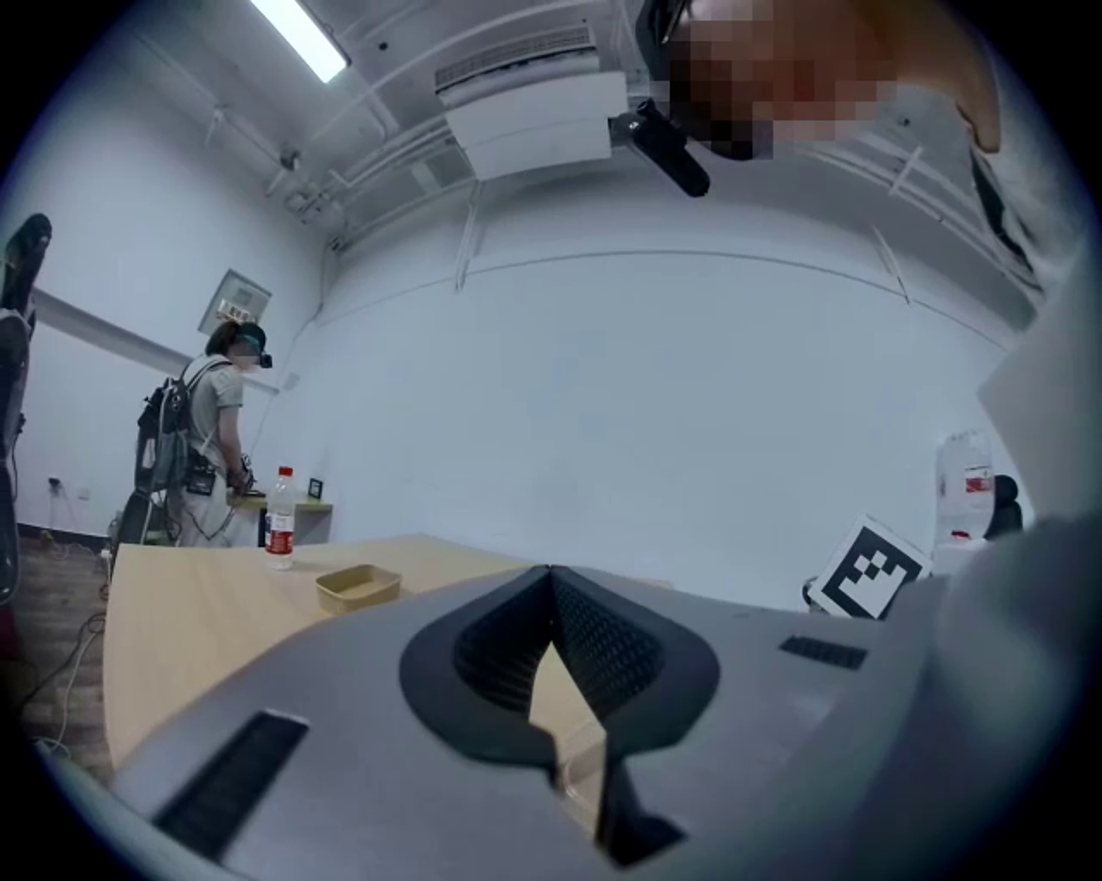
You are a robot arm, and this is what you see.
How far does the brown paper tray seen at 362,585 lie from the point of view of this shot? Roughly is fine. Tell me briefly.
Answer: The brown paper tray seen at 362,585 sits 0.45 m from the camera.
